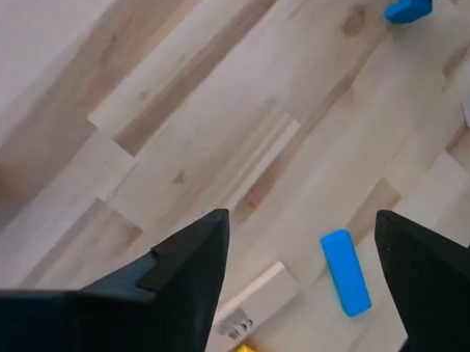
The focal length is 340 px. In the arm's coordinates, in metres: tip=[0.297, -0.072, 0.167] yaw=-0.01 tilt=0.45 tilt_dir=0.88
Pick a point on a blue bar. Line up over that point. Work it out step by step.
Blue bar: pixel (344, 274)
Going straight down, the gripper lands at: (227, 191)
Gap right in the picture ≈ 0.105 m
Gap up in the picture ≈ -0.078 m
Picture right, in the arm's axes = (cos(yaw), sin(yaw)) = (cos(-0.01), sin(-0.01)) = (1.000, -0.010)
Picture up, in the arm's axes = (-sin(yaw), cos(yaw)) = (0.010, 1.000)
Move = gap right × picture right + gap up × picture up = 0.105 × (1.000, -0.010) + (-0.078) × (0.010, 1.000) = (0.104, -0.079) m
Goal = tip + move = (0.297, -0.072) + (0.104, -0.079) = (0.401, -0.151) m
Distance to move = √(0.104² + (-0.079)²) = 0.131 m
Already lined up (within 0.02 m)? 0.131 ≥ 0.02, so no
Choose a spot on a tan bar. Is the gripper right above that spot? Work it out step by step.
Tan bar: pixel (254, 296)
Going straight down, the gripper lands at: (227, 191)
Gap right in the picture ≈ 0.023 m
Gap up in the picture ≈ -0.091 m
Picture right, in the arm's axes = (cos(yaw), sin(yaw)) = (cos(-0.01), sin(-0.01)) = (1.000, -0.010)
Picture up, in the arm's axes = (-sin(yaw), cos(yaw)) = (0.010, 1.000)
Move = gap right × picture right + gap up × picture up = 0.023 × (1.000, -0.010) + (-0.091) × (0.010, 1.000) = (0.022, -0.091) m
Goal = tip + move = (0.297, -0.072) + (0.022, -0.091) = (0.319, -0.163) m
Distance to move = √(0.022² + (-0.091)²) = 0.094 m
Lined up (within 0.02 m)? 0.094 ≥ 0.02, so no
